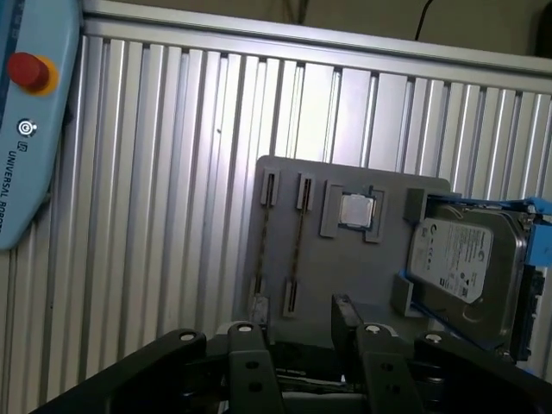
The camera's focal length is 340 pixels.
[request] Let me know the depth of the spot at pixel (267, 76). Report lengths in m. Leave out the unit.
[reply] 0.352
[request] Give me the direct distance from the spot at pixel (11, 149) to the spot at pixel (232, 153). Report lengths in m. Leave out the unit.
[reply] 0.208
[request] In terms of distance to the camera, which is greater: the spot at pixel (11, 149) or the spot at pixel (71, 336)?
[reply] spot at pixel (71, 336)
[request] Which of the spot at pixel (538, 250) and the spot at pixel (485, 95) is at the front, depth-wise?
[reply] spot at pixel (538, 250)
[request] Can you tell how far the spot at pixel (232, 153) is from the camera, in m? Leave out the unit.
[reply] 0.357
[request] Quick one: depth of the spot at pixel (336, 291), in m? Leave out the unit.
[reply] 0.362
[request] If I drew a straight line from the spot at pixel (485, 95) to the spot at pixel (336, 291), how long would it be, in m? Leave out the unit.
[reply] 0.264
